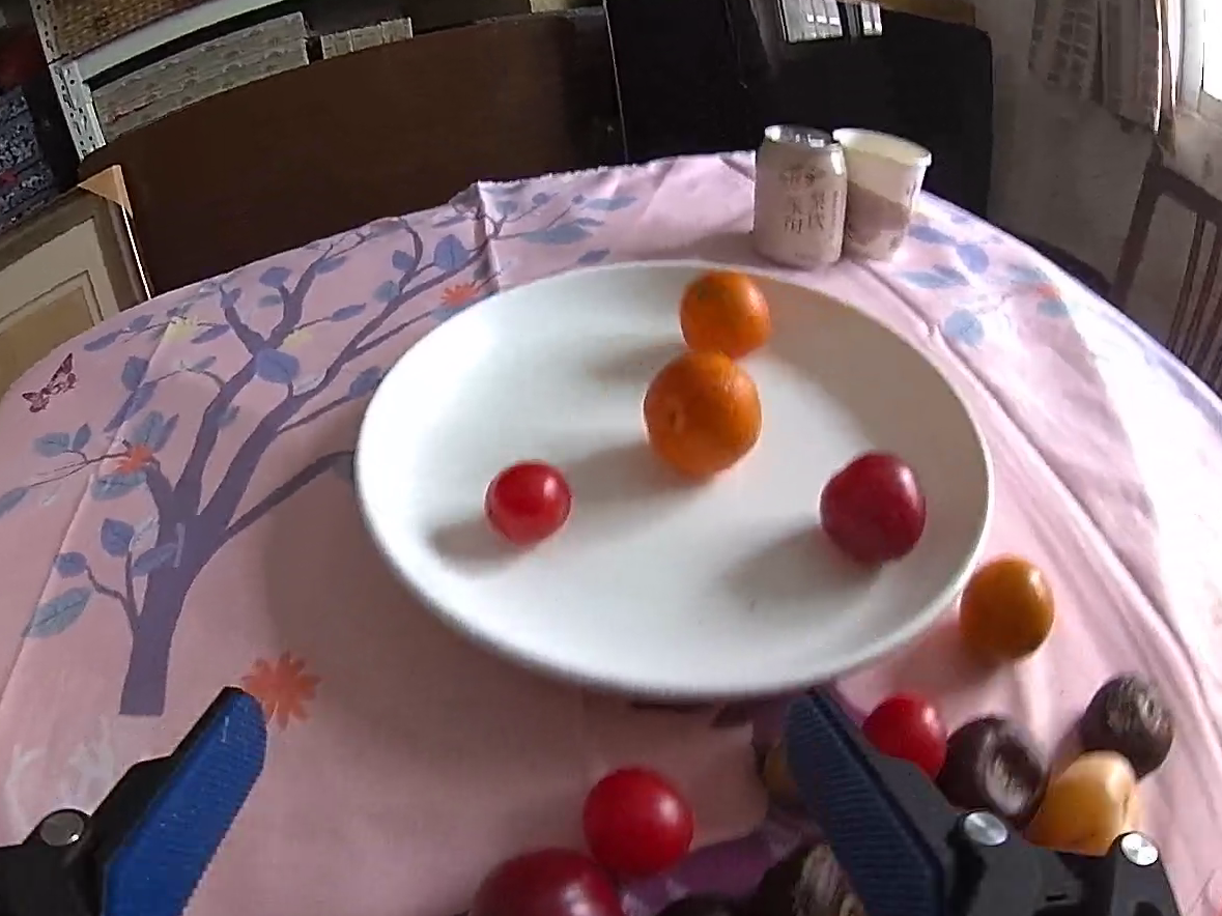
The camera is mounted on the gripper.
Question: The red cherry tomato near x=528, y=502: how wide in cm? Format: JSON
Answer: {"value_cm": 3.0}

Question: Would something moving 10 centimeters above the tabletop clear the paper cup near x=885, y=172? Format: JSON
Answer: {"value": true}

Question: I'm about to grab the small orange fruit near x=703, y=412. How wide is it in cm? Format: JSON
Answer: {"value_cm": 4.4}

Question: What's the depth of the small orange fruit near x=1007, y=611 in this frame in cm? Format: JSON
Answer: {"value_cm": 16.4}

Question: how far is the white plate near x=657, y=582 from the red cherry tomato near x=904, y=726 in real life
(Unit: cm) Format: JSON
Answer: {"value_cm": 9.8}

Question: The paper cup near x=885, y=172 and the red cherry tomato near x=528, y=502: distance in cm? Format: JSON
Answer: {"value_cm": 34.5}

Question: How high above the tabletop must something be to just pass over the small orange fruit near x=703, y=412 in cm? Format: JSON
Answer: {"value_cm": 5.0}

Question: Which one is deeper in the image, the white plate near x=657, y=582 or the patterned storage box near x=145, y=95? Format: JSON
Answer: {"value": "patterned storage box"}

